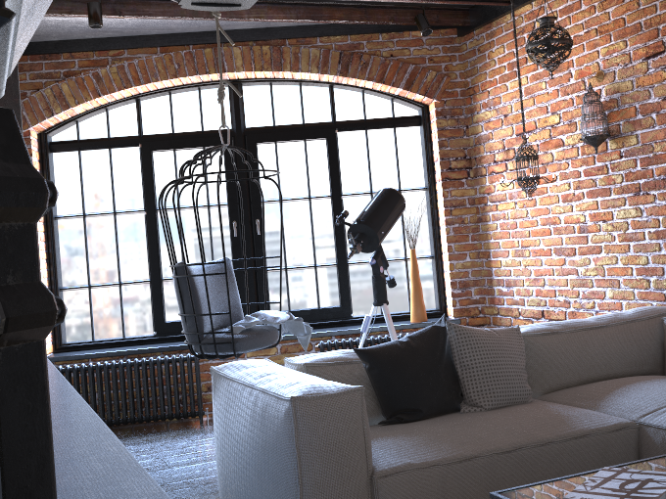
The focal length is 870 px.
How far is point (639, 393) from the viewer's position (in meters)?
3.59

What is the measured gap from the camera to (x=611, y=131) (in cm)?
494

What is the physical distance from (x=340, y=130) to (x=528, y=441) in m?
3.83

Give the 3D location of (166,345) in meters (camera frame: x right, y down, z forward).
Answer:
(-1.18, 0.68, 6.15)

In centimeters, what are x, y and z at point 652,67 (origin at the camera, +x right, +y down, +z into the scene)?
(171, -98, 460)

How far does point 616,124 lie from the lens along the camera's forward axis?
490 centimetres

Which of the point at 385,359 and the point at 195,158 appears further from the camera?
the point at 195,158

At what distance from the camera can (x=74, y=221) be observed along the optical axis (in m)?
42.4

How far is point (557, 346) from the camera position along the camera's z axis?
13.2 feet

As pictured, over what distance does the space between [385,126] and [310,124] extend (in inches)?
22.3

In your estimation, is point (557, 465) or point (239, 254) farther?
point (239, 254)

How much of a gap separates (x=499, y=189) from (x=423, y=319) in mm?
1091

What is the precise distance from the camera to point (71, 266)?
42305 millimetres

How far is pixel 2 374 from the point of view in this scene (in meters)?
0.23

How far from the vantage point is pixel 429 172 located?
6.54m

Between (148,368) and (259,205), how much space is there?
4.65ft

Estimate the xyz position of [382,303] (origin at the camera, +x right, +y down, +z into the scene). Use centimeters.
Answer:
(31, 34, 545)

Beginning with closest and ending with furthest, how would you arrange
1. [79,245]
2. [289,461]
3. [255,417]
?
1. [289,461]
2. [255,417]
3. [79,245]

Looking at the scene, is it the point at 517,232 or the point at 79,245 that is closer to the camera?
the point at 517,232

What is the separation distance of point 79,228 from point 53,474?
144 ft

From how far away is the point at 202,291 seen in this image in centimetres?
475

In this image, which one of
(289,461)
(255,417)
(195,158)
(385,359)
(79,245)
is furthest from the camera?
(79,245)

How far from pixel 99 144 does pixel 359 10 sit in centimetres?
217
